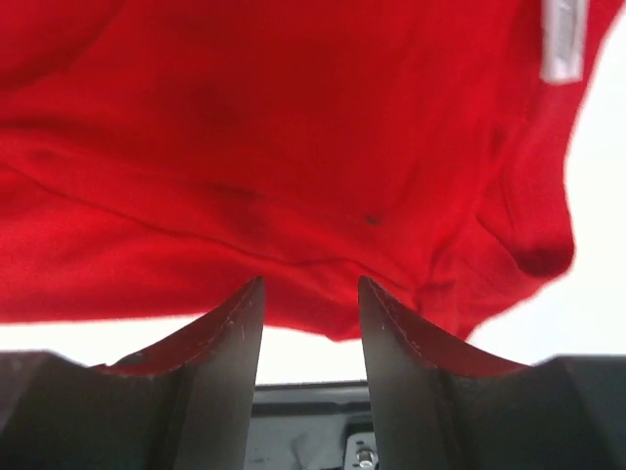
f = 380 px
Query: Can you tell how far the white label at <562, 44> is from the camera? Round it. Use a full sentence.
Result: From the viewpoint of this photo, the white label at <562, 44> is 0.11 metres away.
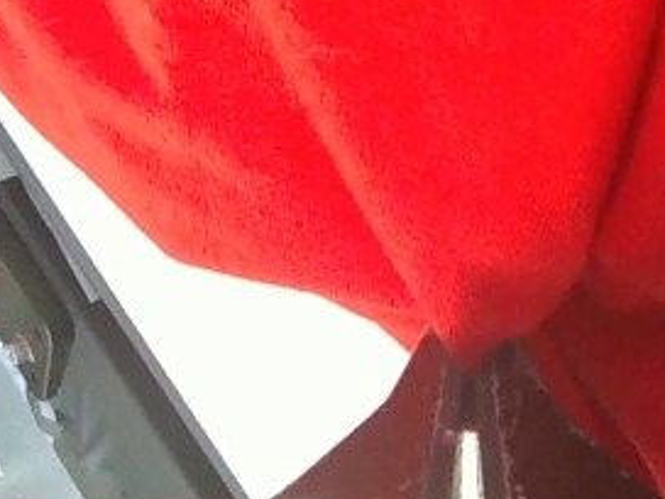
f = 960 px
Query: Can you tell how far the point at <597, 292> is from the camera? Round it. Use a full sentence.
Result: From the viewpoint of this photo, the point at <597, 292> is 0.11 metres away.
